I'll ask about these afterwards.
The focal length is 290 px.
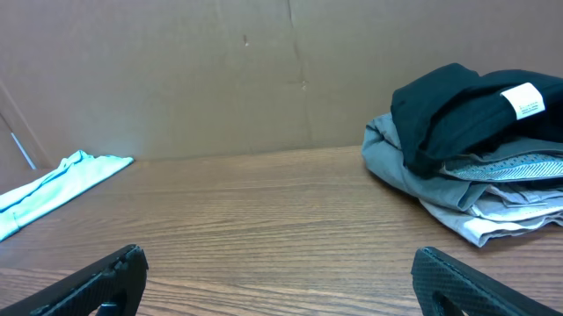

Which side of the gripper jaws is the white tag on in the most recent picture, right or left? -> Right.
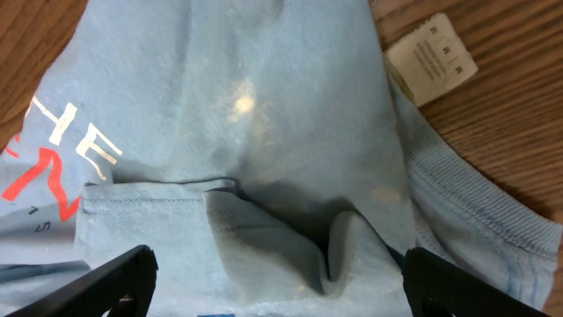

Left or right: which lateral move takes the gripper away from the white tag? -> Left.
